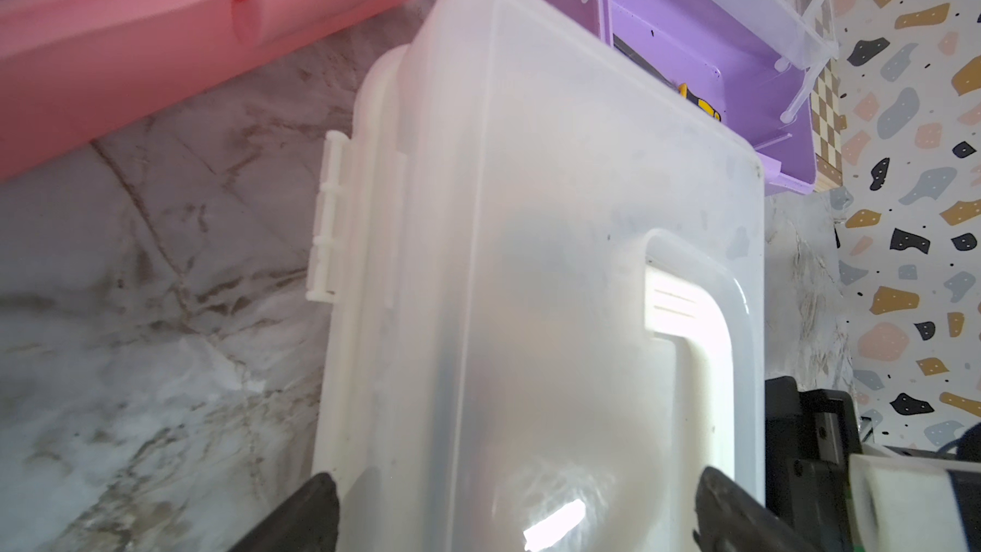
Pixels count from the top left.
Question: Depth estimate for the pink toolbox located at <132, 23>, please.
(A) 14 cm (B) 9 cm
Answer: B

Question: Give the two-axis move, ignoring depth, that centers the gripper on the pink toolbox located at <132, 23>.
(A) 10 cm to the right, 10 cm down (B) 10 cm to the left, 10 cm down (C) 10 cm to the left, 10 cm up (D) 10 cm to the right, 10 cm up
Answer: C

